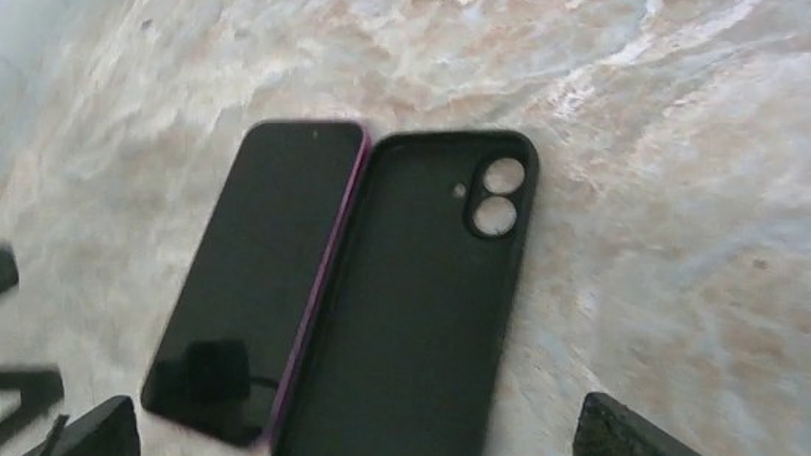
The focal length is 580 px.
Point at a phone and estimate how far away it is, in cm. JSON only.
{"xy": [222, 364], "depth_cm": 23.3}
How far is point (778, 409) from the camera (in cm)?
15.9
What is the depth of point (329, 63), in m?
0.304
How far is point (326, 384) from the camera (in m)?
0.215
